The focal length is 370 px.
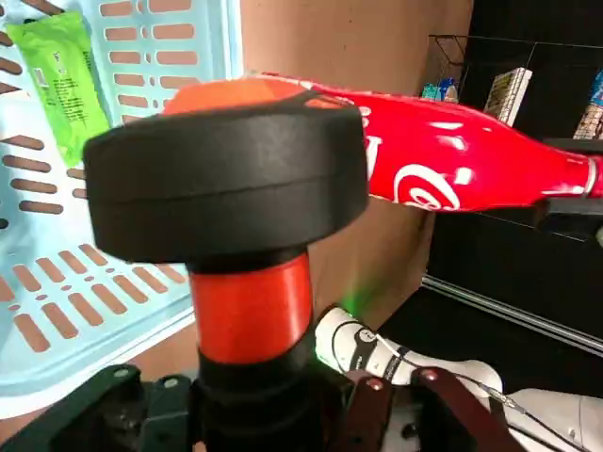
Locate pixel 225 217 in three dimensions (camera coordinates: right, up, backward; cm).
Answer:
(-1.6, 0.3, -7.4)

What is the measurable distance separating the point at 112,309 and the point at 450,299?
1294 millimetres

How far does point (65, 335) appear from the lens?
275 mm

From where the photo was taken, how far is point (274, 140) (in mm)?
72

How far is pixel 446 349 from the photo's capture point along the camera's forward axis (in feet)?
3.86

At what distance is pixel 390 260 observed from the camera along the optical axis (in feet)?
3.61

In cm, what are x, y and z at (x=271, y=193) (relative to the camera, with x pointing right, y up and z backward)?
(-0.6, 0.8, -7.4)

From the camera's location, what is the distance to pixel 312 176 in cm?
7.8

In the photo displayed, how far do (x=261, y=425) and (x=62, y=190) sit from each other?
1.205 ft

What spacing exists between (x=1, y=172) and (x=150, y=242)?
1.144 ft

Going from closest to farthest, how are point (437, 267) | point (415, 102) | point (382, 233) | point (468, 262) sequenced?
point (415, 102), point (382, 233), point (468, 262), point (437, 267)

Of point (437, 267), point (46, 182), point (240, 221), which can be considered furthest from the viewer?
point (437, 267)

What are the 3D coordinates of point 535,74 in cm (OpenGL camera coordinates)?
(58.2, 39.2, -90.6)

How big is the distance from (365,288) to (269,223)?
0.97 meters

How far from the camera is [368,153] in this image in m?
0.18

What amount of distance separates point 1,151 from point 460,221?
3.982 feet

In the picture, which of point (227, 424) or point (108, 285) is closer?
point (227, 424)

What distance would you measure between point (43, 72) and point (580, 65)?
105.7 cm

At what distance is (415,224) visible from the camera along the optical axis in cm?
116.9

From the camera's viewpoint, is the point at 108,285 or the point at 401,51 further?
the point at 401,51

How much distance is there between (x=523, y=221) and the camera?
95.4 cm

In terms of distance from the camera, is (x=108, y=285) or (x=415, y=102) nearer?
(x=415, y=102)

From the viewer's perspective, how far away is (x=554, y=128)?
0.90m
